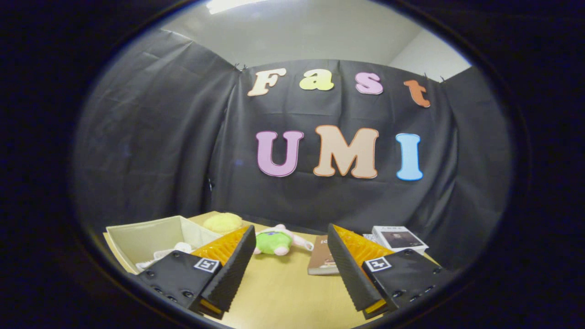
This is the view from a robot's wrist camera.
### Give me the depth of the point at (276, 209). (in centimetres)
89.9 cm

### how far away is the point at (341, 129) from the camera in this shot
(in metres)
0.866 m

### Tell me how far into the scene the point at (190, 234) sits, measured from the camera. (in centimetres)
30.5 cm

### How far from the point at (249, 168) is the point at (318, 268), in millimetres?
810 mm

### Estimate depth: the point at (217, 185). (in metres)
0.976 m

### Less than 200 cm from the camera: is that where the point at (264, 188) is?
yep

